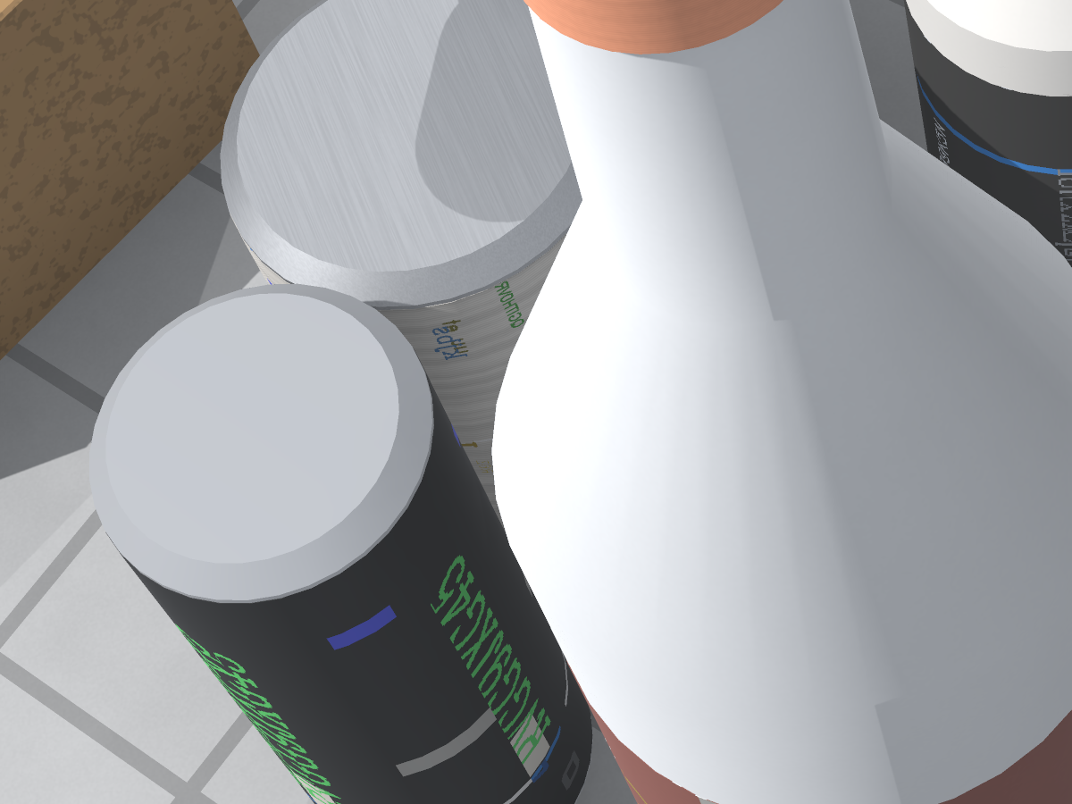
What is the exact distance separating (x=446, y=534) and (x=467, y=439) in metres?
0.055

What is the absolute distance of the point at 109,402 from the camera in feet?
1.406

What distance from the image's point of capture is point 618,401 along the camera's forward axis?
12.03 inches

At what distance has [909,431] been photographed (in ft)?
0.994

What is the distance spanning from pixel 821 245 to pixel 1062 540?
0.196ft

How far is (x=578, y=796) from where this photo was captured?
52.1 cm

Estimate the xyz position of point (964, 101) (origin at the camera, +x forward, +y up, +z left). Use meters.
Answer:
(0.497, 0.053, -0.075)

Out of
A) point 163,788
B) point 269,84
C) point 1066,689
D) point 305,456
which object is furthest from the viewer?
point 163,788

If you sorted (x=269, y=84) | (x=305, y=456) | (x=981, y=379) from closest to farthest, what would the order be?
(x=981, y=379) < (x=305, y=456) < (x=269, y=84)

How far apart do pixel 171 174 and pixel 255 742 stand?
13.2 centimetres

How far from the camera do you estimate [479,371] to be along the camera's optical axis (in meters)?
0.462

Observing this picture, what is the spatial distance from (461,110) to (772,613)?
0.160 meters

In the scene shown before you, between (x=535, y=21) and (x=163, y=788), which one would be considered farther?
(x=163, y=788)

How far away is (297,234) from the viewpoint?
1.472ft

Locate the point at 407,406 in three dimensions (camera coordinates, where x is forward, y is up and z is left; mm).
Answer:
(416, -1, 19)

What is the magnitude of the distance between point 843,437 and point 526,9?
17.7 cm

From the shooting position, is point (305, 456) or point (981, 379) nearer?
point (981, 379)

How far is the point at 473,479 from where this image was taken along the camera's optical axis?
44.5cm

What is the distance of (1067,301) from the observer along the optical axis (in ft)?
1.083

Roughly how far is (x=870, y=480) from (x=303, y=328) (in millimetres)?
142

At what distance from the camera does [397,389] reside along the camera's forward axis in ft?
1.368

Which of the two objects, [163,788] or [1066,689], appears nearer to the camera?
[1066,689]

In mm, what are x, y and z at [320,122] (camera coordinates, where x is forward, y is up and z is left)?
(458, 45, 35)
